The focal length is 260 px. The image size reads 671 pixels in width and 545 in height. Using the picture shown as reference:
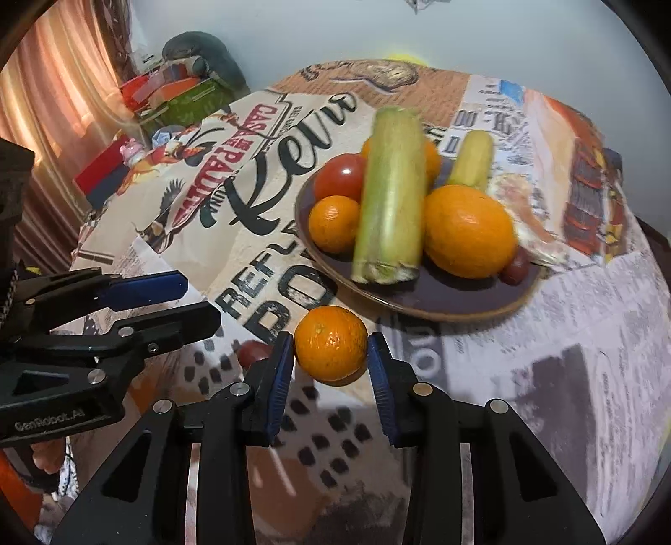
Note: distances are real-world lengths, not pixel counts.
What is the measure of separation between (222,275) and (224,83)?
149.1 centimetres

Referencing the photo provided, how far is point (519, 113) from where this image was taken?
0.819ft

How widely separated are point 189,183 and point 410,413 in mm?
304

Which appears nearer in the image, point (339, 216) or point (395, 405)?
point (395, 405)

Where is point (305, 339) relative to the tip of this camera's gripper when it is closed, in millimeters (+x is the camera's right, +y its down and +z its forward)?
(-11, -8, -13)

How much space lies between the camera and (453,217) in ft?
0.406

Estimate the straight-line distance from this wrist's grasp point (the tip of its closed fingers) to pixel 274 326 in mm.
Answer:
46

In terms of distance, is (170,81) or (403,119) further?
(170,81)

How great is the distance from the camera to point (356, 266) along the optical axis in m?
0.126

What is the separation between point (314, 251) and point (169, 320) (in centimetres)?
8.8

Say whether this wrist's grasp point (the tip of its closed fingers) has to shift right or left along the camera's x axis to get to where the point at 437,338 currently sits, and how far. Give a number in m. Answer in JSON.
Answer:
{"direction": "right", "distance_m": 0.061}

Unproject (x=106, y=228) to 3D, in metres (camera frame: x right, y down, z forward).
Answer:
(-0.311, -0.069, 0.262)

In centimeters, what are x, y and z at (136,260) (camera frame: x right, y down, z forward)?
(-20.3, -1.8, 22.2)

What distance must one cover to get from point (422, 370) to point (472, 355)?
0.031 metres

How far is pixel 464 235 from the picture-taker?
12.1 cm

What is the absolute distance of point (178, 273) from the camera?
142mm

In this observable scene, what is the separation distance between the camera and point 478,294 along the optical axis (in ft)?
0.440

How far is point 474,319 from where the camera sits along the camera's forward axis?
116 mm

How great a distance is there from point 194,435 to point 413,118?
18.6 cm

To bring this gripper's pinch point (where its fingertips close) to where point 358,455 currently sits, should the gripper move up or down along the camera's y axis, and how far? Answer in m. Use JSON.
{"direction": "down", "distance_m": 0.051}

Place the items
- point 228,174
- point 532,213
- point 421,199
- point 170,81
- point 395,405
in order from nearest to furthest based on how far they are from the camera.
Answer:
1. point 395,405
2. point 421,199
3. point 532,213
4. point 228,174
5. point 170,81

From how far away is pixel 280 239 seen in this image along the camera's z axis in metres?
0.197

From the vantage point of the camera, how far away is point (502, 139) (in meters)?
0.237

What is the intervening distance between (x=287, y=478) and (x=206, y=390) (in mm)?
71

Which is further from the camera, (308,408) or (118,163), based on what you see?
(118,163)

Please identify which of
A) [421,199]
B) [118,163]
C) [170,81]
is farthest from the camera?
[170,81]

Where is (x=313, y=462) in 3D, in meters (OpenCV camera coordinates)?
(-0.007, 0.092, 0.105)
